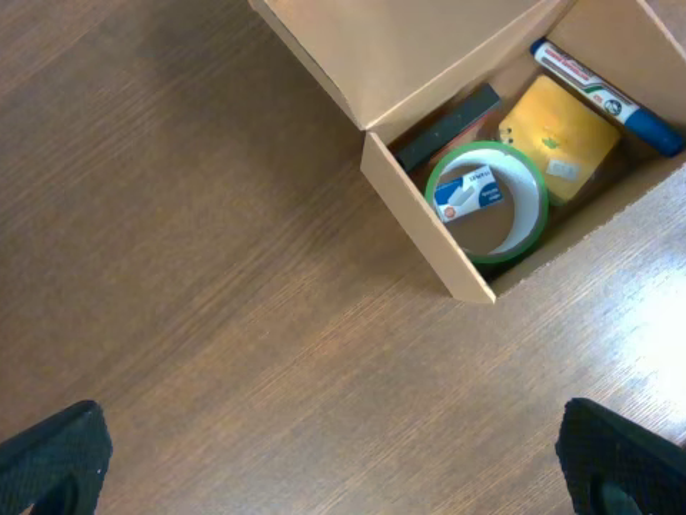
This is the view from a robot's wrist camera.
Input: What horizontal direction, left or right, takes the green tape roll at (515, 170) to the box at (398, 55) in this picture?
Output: left
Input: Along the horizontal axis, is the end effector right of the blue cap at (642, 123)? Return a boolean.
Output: false
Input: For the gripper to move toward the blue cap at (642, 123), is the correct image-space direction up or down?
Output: up
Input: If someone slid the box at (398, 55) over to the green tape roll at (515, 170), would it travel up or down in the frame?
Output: down
